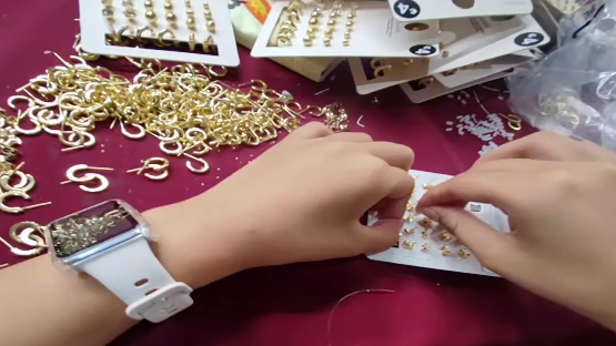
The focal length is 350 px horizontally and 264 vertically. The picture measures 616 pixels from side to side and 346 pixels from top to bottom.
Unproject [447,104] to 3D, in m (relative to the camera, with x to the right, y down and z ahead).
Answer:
(0.106, -0.063, 0.306)

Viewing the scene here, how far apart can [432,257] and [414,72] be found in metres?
0.152

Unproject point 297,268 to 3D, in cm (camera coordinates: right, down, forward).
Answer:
(-0.5, 6.2, 16.3)

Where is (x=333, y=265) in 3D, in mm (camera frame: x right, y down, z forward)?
(13, 62, 170)

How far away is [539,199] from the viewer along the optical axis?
130 millimetres

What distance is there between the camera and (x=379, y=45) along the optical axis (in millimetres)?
243

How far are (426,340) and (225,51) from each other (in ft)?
0.808

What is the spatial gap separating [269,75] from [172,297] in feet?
0.683

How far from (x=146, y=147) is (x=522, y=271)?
0.190m

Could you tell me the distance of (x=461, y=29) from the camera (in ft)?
0.867

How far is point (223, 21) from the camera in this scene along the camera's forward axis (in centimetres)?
25.9

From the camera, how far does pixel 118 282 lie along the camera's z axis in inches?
3.58

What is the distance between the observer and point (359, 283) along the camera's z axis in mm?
168

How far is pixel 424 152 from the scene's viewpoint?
26.1 centimetres

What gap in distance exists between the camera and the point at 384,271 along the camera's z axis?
0.583 ft

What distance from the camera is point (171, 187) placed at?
178 mm
